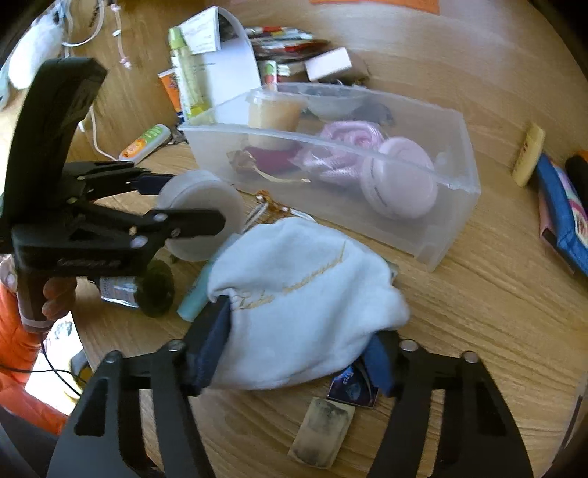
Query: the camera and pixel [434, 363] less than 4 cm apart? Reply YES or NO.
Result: NO
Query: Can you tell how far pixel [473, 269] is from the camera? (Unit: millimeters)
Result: 140 mm
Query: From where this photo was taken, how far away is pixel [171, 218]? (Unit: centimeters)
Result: 11.8 cm
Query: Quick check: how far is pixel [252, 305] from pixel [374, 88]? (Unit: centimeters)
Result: 37.1 cm
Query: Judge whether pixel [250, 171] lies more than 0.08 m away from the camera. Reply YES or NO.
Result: YES
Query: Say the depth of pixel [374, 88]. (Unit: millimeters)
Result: 287 mm
